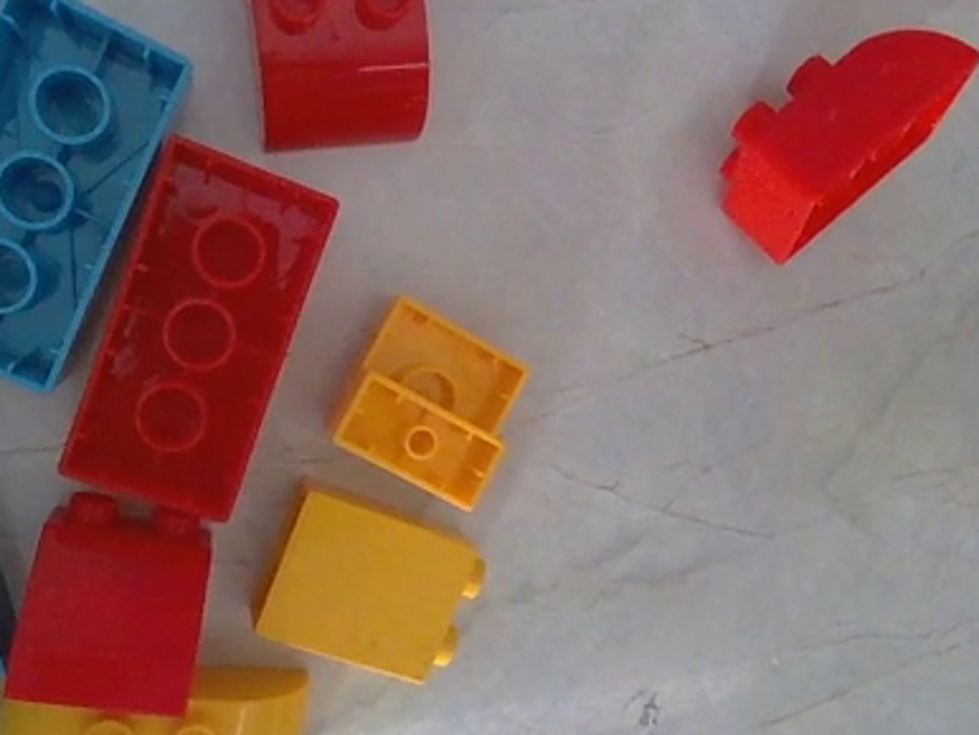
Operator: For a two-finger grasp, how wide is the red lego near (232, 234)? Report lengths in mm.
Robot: 31
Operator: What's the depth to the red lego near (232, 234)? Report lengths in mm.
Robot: 181
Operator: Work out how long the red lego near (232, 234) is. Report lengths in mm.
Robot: 63
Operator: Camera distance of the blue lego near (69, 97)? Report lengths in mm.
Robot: 171
